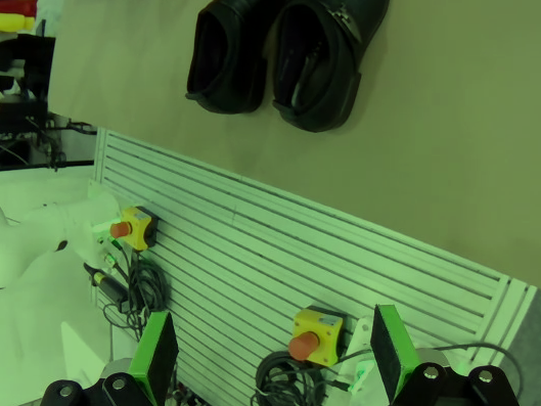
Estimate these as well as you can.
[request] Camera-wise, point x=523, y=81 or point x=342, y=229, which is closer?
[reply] point x=523, y=81
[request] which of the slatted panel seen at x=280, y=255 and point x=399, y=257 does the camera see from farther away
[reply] slatted panel seen at x=280, y=255
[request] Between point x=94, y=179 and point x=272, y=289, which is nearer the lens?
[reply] point x=272, y=289
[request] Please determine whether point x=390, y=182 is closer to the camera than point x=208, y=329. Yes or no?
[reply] yes
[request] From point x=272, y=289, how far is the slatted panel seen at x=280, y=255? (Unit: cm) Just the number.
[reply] 7.0
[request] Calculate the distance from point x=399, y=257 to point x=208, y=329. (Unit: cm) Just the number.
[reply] 47.5
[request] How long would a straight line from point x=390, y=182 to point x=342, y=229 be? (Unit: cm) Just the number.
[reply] 19.6
